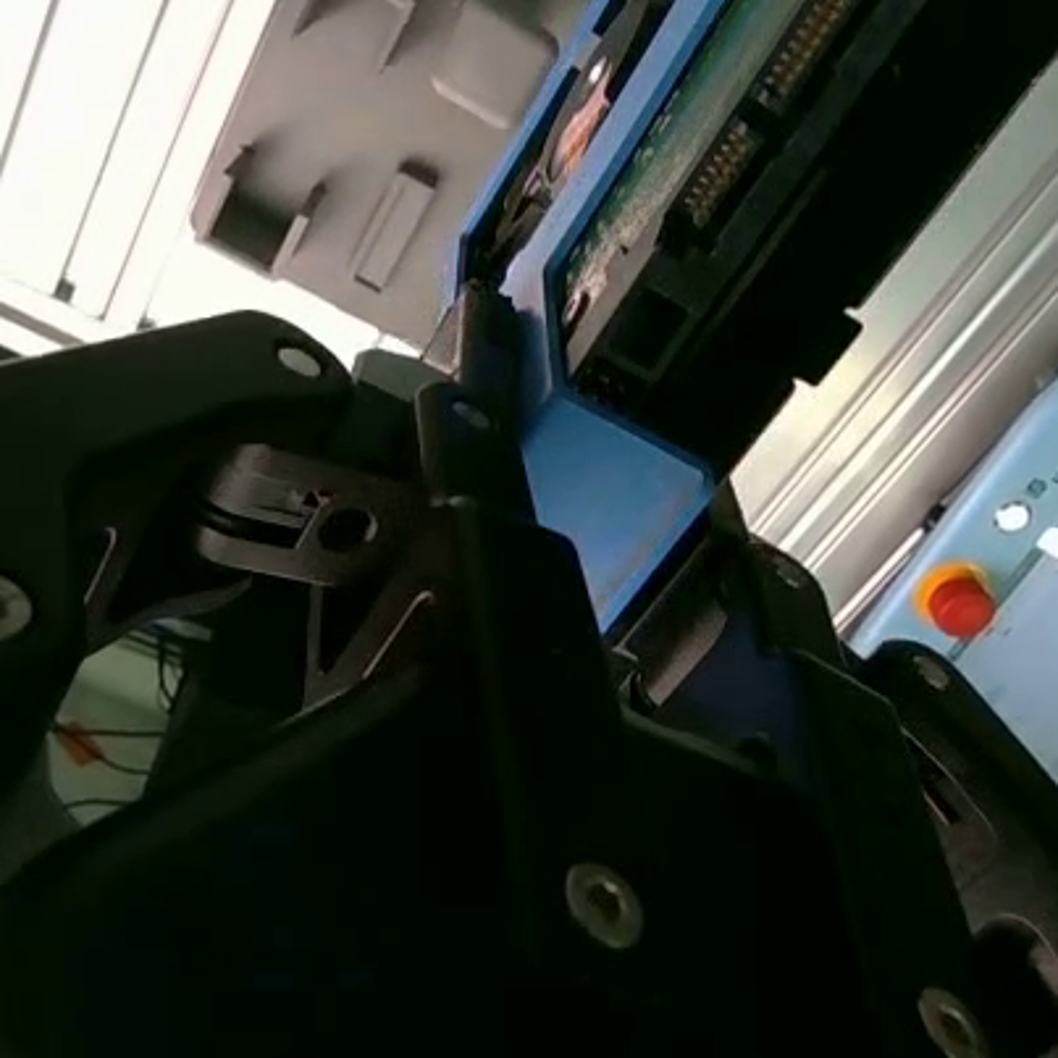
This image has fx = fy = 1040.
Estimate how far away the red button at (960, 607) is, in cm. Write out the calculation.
Real span ≈ 3.0 cm
Edge pixels: (935, 626), (986, 589)
Span in the image = √((986 − 935)² + (626 − 589)²) = 63 px
Depth = focal length × real span ÷ span in the image = 1040 × 3.0 ÷ 63 = 49.5 cm
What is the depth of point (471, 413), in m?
0.116
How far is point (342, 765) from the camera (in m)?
0.073
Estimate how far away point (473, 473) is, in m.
0.106
